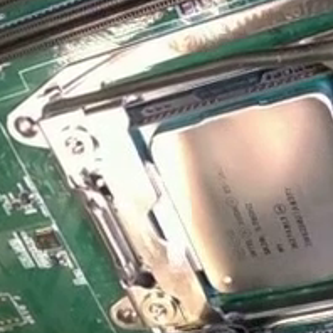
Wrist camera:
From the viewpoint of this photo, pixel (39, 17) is 5.2 inches away.
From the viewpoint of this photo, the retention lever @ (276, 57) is 4.8 inches away.
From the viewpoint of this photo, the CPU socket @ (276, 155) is 5.1 inches away.
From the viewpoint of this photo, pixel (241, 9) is 4.8 inches away.
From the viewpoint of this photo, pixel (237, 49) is 5.0 inches away.
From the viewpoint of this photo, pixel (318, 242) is 5.4 inches away.
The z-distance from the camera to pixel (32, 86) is 5.6 inches.
